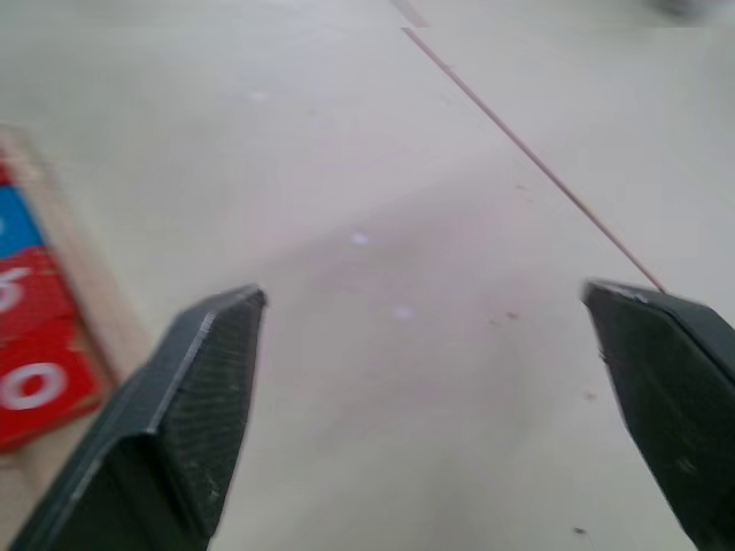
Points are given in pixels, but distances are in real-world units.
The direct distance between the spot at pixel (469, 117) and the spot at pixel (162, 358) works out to twenty centimetres.
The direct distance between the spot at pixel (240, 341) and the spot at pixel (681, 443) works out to seven centimetres.
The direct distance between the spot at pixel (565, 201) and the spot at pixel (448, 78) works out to nine centimetres.
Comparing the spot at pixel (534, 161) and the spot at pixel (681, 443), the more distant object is the spot at pixel (534, 161).
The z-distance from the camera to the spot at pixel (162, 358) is seven centimetres.
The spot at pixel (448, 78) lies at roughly twenty-four centimetres from the camera.
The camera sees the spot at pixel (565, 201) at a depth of twenty centimetres.
